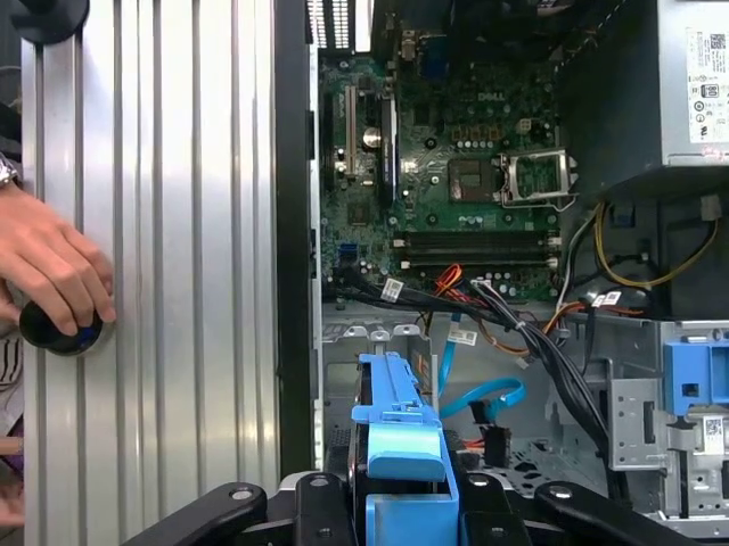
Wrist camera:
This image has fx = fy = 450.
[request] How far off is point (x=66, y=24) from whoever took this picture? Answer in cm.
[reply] 45.7 cm
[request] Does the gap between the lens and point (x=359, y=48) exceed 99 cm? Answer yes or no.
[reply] no
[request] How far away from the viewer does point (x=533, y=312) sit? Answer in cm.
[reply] 44.8 cm
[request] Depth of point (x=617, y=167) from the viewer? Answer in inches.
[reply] 14.0 in
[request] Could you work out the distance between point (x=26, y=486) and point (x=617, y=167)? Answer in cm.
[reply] 62.5 cm
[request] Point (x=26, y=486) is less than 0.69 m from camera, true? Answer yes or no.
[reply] yes
